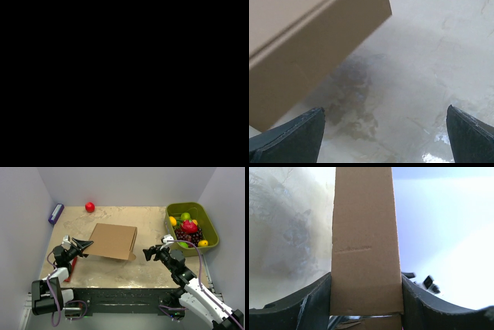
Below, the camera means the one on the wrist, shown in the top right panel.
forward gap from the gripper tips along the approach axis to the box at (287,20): 8 cm
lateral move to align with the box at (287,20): 8 cm to the left
